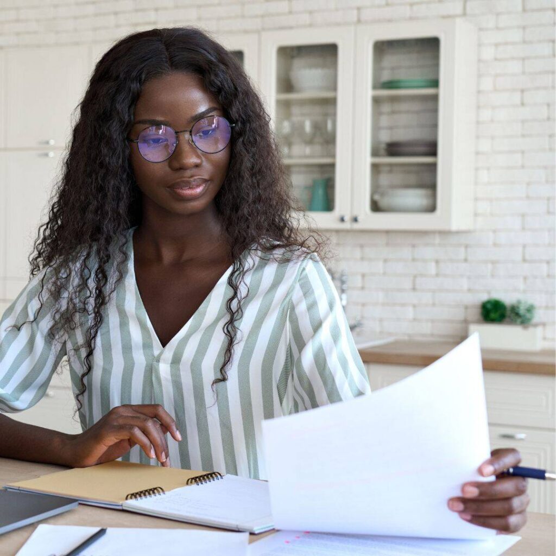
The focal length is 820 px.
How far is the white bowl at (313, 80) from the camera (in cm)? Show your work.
Edge pixels: (290, 80), (335, 80)
Real span: about 21.0 cm
Span in the image = 335 - 290 = 45 px
Depth = focal length * real span / span in the image = 820 * 21.0 / 45 = 382.7 cm
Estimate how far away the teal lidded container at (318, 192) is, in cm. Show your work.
Edge pixels: (319, 178), (319, 211)
Real span: about 15.5 cm
Span in the image = 211 - 178 = 33 px
Depth = focal length * real span / span in the image = 820 * 15.5 / 33 = 385.2 cm
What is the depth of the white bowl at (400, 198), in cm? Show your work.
Edge pixels: (372, 200), (435, 200)
Real span: about 28.2 cm
Span in the image = 435 - 372 = 63 px
Depth = focal length * real span / span in the image = 820 * 28.2 / 63 = 367.0 cm
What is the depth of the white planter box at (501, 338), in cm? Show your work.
Edge pixels: (468, 334), (543, 337)
Real span: about 33.0 cm
Span in the image = sqrt((543 - 468)^2 + (337 - 334)^2) = 75 px
Depth = focal length * real span / span in the image = 820 * 33.0 / 75 = 360.8 cm
